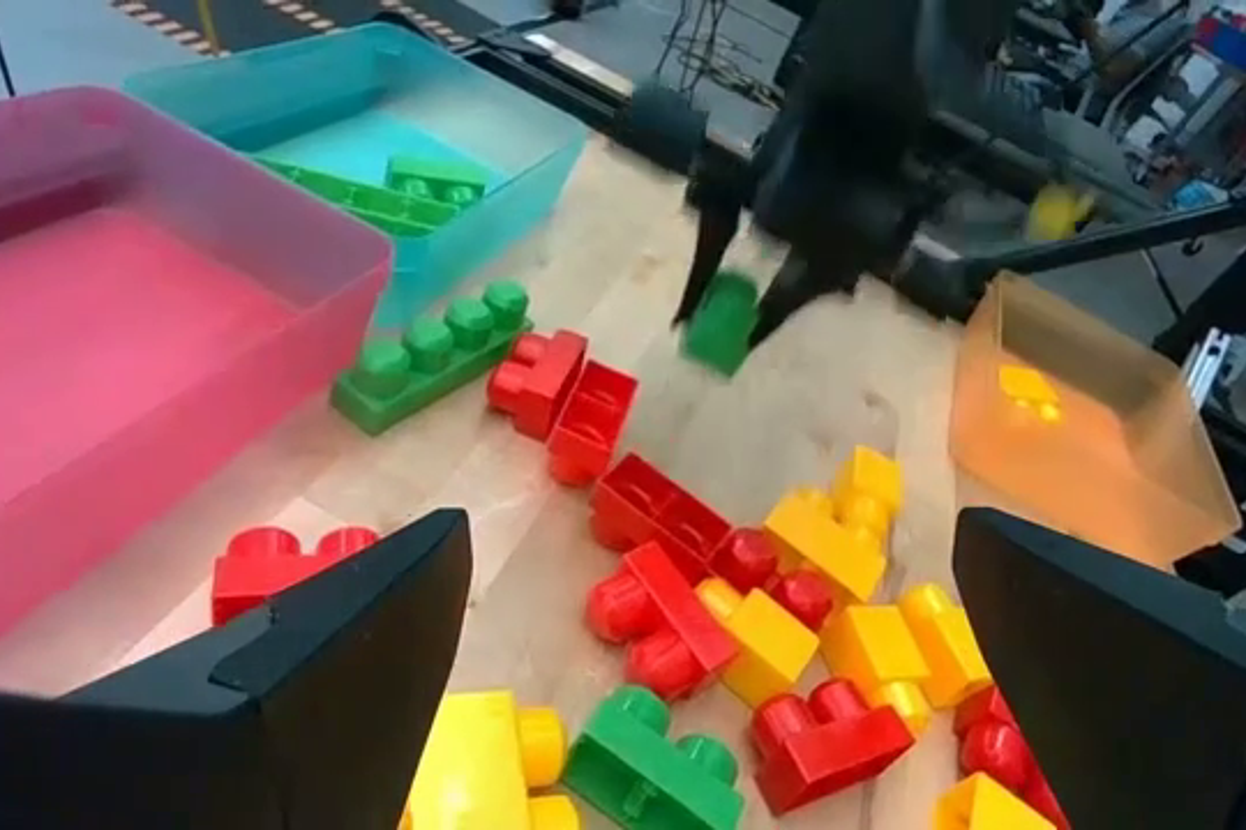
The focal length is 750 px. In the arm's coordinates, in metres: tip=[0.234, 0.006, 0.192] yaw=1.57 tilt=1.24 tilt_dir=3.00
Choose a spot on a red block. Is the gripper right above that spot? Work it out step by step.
Red block: at (644, 609)
Spot straight below the gripper: below the image
Offset right in the image: about 0.064 m
Offset up in the image: about 0.127 m
Image right, in the arm's axes = (cos(yaw), sin(yaw)) = (cos(1.57), sin(1.57)) = (0.001, 1.000)
Image up, in the arm's axes = (-sin(yaw), cos(yaw)) = (-1.000, 0.001)
Move = offset right * image right + offset up * image up = 0.064 * (0.001, 1.000) + 0.127 * (-1.000, 0.001) = (-0.127, 0.064) m
New position = tip + move = (0.234, 0.006) + (-0.127, 0.064) = (0.107, 0.070) m
Length of the move = sqrt((-0.127)^2 + 0.064^2) = 0.142 m
Lined up (within 0.02 m)? 0.142 >= 0.02, so no
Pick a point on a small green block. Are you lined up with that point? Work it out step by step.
Small green block: at (409, 370)
Spot straight below the gripper: below the image
Offset right in the image: about -0.066 m
Offset up in the image: about 0.235 m
Image right, in the arm's axes = (cos(yaw), sin(yaw)) = (cos(1.57), sin(1.57)) = (0.001, 1.000)
Image up, in the arm's axes = (-sin(yaw), cos(yaw)) = (-1.000, 0.001)
Move = offset right * image right + offset up * image up = -0.066 * (0.001, 1.000) + 0.235 * (-1.000, 0.001) = (-0.235, -0.066) m
New position = tip + move = (0.234, 0.006) + (-0.235, -0.066) = (-0.001, -0.060) m
Length of the move = sqrt((-0.235)^2 + (-0.066)^2) = 0.244 m
Lined up (within 0.02 m)? 0.244 >= 0.02, so no
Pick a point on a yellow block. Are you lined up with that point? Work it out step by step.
Yellow block: at (937, 621)
Spot straight below the gripper: below the image
Offset right in the image: about 0.219 m
Offset up in the image: about 0.152 m
Image right, in the arm's axes = (cos(yaw), sin(yaw)) = (cos(1.57), sin(1.57)) = (0.001, 1.000)
Image up, in the arm's axes = (-sin(yaw), cos(yaw)) = (-1.000, 0.001)
Move = offset right * image right + offset up * image up = 0.219 * (0.001, 1.000) + 0.152 * (-1.000, 0.001) = (-0.152, 0.219) m
New position = tip + move = (0.234, 0.006) + (-0.152, 0.219) = (0.082, 0.225) m
Length of the move = sqrt((-0.152)^2 + 0.219^2) = 0.267 m
Lined up (within 0.02 m)? 0.267 >= 0.02, so no
